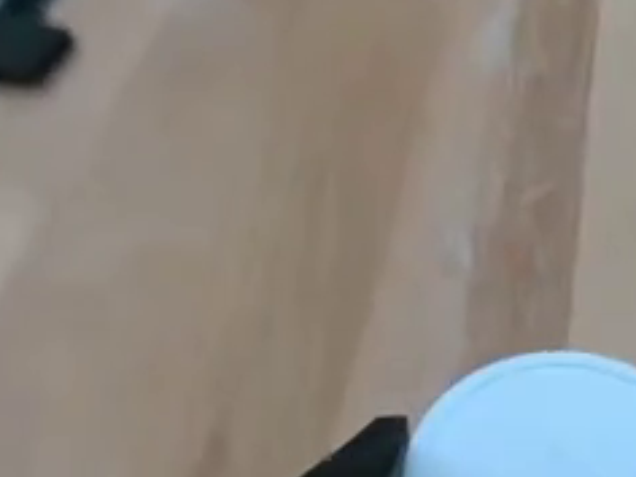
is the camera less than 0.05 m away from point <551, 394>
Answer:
no
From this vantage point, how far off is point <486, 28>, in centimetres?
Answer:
27.5
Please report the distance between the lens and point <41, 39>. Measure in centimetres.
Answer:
29.7
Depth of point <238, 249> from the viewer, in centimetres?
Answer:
22.8
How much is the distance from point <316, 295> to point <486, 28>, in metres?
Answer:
0.115
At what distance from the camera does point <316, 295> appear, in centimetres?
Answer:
21.2
